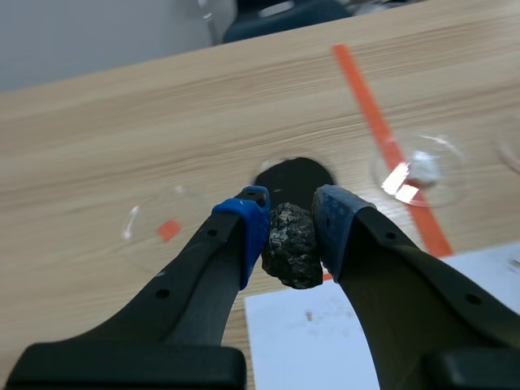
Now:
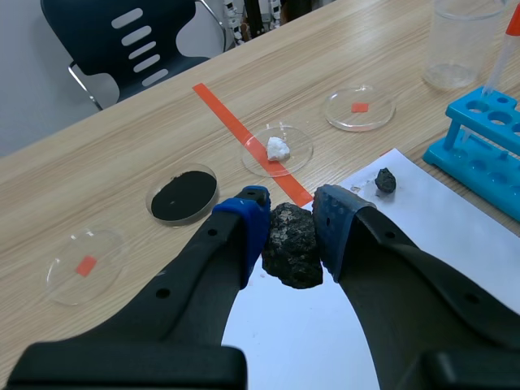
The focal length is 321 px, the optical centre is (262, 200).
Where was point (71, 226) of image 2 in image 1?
[162, 175]
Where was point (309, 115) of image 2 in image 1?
[474, 134]
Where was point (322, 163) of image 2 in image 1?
[476, 209]
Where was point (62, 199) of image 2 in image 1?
[160, 139]
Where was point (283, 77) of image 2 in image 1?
[451, 68]
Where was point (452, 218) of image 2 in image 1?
out of view
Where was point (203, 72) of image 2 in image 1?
[347, 30]
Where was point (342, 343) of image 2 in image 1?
out of view
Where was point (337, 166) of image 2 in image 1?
[497, 222]
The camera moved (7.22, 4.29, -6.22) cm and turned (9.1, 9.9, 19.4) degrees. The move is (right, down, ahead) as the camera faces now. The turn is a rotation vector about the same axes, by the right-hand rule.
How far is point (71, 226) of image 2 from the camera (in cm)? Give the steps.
Same point in image 1: (162, 175)
Lens distortion: small
Corrected for the turn = (162, 175) rotated by (-9.1, -9.9, -19.4) degrees = (103, 273)
Shift in y = 273 - 226 = 47 px
Pixels from centre = 273 - 200 = 73 px
Depth = (focal length * move down - pixels from centre * move ahead) / shift = (321 * 4.29 - 73 * (-6.22)) / 47 = (1377.09 - (-454.06)) / 47 = 1831.15 / 47 = 39.0 cm
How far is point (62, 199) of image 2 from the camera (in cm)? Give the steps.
Same point in image 1: (160, 139)
Lens distortion: small
Corrected for the turn = (160, 139) rotated by (-9.1, -9.9, -19.4) degrees = (90, 237)
Shift in y = 237 - 199 = 38 px
Pixels from centre = 237 - 200 = 37 px
Depth = (focal length * move down - pixels from centre * move ahead) / shift = (321 * 4.29 - 37 * (-6.22)) / 38 = (1377.09 - (-230.14)) / 38 = 1607.23 / 38 = 42.3 cm
